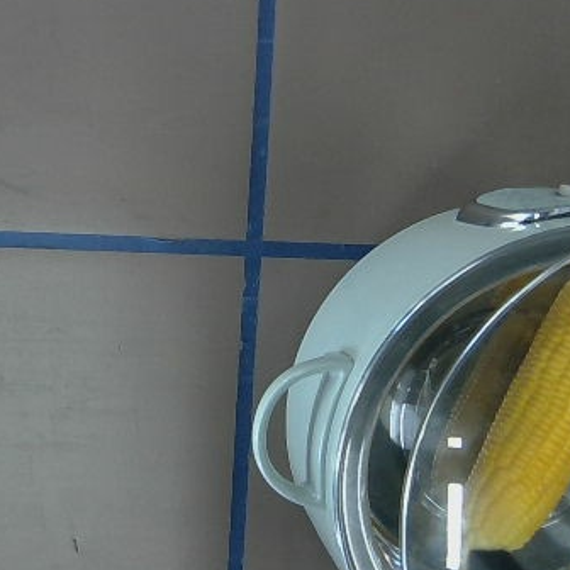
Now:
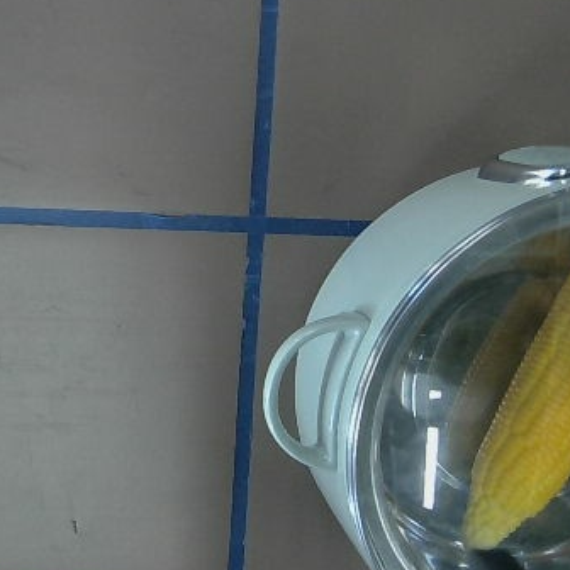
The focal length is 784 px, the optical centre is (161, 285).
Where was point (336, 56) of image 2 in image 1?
[333, 91]
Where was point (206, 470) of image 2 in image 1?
[201, 492]
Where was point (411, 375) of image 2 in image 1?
[399, 407]
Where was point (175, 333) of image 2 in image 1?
[173, 358]
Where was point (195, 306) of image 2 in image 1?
[193, 332]
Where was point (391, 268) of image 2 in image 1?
[380, 305]
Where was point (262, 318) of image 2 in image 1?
[259, 339]
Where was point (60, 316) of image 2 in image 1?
[61, 340]
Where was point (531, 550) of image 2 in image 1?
out of view
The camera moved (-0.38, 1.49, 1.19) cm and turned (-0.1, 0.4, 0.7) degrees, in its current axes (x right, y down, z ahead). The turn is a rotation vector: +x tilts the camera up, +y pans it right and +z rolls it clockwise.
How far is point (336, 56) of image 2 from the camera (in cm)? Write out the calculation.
Same point in image 1: (333, 91)
Lens distortion: small
With the camera's turn undone = (333, 91) rotated by (0.1, -0.4, -0.7) degrees = (325, 88)
Parallax in y = 88 - 56 = 32 px
Pixels from centre = 88 - 285 = -197 px
Depth = (focal length * move down - pixels from centre * move ahead) / parallax = (784 * 1.49 - (-197) * 1.19) / 32 = (1168.16 - (-234.43)) / 32 = 1402.59 / 32 = 43.8 cm
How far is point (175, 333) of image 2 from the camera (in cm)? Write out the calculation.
Same point in image 1: (173, 358)
Lens distortion: small
With the camera's turn undone = (173, 358) rotated by (0.1, -0.4, -0.7) degrees = (168, 356)
Parallax in y = 356 - 333 = 23 px
Pixels from centre = 356 - 285 = 71 px
Depth = (focal length * move down - pixels from centre * move ahead) / parallax = (784 * 1.49 - 71 * 1.19) / 23 = (1168.16 - 84.49) / 23 = 1083.67 / 23 = 47.1 cm
